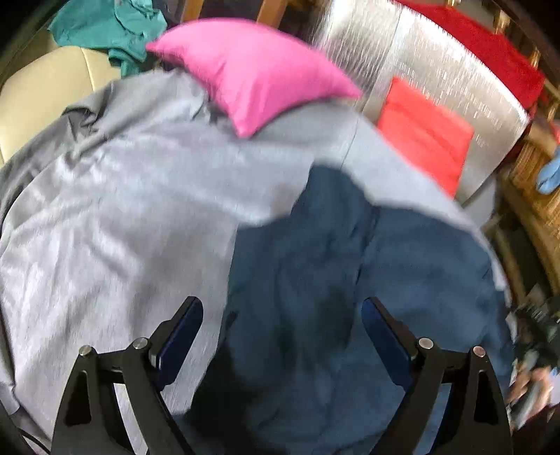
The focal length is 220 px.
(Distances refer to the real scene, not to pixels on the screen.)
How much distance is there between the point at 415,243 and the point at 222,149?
0.29 meters

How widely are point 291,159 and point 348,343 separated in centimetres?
29.8

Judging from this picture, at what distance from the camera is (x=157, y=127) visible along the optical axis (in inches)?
12.14

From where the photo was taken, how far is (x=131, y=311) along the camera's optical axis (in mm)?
141

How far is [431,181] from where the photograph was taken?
1.772ft

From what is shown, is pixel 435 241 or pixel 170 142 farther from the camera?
pixel 170 142

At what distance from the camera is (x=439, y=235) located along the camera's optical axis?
0.19m

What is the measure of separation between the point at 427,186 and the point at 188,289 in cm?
61.9

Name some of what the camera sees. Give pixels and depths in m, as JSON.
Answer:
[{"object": "puffy navy-blue jacket", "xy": [350, 298], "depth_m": 0.154}, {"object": "grey bed cover", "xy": [123, 210], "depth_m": 0.195}]

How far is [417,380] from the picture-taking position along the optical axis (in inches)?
1.84

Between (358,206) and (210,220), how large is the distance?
15.3 centimetres

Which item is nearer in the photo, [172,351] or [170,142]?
[172,351]

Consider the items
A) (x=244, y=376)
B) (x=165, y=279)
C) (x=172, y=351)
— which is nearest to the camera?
(x=172, y=351)

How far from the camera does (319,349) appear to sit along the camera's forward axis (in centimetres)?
12.5

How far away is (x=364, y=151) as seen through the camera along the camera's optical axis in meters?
0.43

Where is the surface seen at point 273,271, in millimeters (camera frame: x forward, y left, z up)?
(150, 4, -22)

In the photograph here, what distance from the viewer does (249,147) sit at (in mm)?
323

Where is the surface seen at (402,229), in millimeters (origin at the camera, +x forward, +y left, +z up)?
(196, -127, 12)
